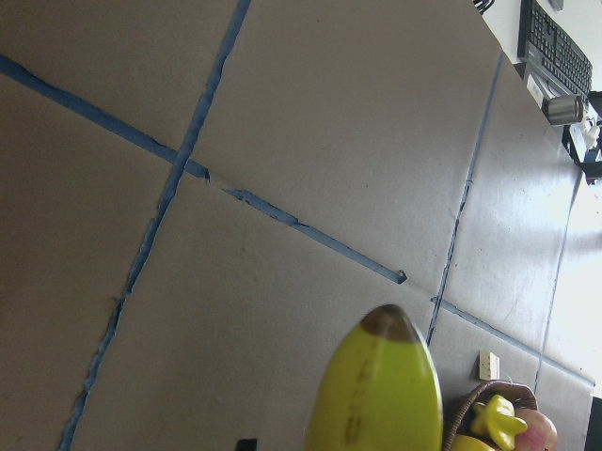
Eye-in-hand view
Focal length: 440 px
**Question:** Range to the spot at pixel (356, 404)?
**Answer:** 113 millimetres

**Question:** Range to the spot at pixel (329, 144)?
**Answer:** 431 millimetres

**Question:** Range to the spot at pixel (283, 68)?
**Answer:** 388 millimetres

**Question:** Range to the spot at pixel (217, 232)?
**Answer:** 351 millimetres

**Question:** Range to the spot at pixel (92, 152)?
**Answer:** 286 millimetres

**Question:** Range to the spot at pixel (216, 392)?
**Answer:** 357 millimetres

